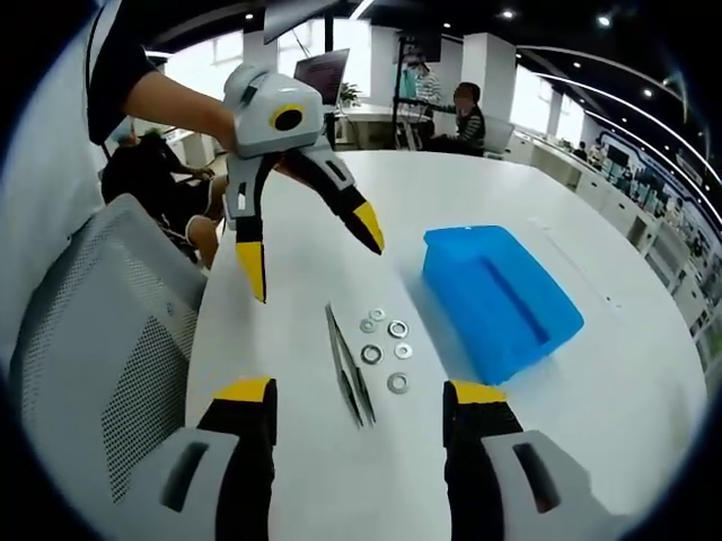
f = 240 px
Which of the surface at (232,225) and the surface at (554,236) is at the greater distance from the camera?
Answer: the surface at (554,236)
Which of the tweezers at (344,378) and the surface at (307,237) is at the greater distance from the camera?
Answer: the surface at (307,237)
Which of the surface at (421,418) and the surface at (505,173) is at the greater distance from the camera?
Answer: the surface at (505,173)
